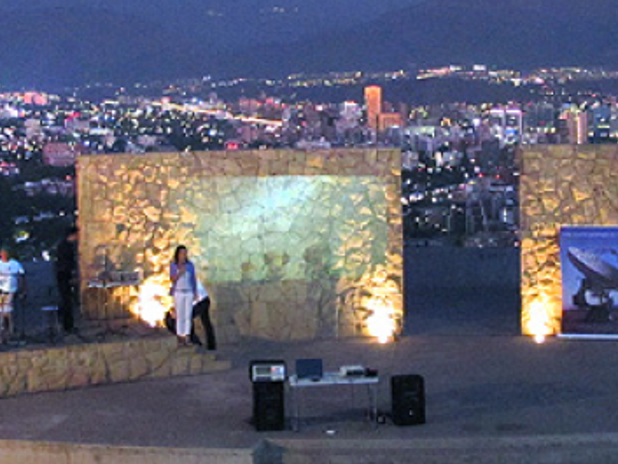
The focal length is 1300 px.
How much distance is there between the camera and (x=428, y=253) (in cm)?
2130

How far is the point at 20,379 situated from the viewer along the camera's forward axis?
44.5 feet

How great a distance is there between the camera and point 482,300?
19523mm

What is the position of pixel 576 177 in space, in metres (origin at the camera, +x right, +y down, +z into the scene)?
(3.27, -0.66, 15.74)

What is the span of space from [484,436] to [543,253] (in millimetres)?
5235

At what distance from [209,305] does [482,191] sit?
1249 centimetres

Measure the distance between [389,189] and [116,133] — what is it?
12.6 metres

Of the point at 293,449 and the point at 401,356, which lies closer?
the point at 293,449

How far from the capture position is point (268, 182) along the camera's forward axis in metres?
16.3

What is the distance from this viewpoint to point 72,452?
36.7 feet

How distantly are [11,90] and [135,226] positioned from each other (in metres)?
30.4

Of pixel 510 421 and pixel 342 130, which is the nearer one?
pixel 510 421

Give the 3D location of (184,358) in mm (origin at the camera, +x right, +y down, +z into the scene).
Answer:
(-1362, 1388, 14516)

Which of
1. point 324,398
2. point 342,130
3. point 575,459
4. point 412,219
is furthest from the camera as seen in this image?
point 412,219

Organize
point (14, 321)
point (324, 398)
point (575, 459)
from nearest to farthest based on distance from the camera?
point (575, 459), point (324, 398), point (14, 321)

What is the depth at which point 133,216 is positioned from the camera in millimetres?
16313

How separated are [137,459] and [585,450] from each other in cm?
375

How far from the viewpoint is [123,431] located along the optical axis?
11653mm

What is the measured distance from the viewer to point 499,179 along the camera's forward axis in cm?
2834

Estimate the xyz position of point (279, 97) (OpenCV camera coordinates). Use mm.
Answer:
(-657, -3004, 29201)

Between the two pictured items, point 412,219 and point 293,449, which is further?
point 412,219

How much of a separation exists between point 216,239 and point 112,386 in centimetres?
297

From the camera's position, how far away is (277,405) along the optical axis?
11517 millimetres
